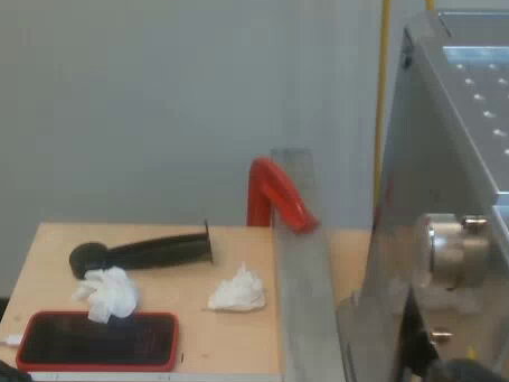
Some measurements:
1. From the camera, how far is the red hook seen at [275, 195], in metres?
Depth: 0.718 metres.
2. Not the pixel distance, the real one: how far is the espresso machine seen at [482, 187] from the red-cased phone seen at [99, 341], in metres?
Looks like 0.415 metres.
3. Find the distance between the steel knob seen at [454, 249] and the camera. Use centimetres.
Depth: 30.4 centimetres.
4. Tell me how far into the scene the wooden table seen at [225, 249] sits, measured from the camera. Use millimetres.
It's 751 millimetres away.
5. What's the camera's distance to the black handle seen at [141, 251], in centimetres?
Roughly 71.9 centimetres from the viewpoint.
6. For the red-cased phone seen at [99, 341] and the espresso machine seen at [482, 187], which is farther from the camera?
The red-cased phone is the farther one.
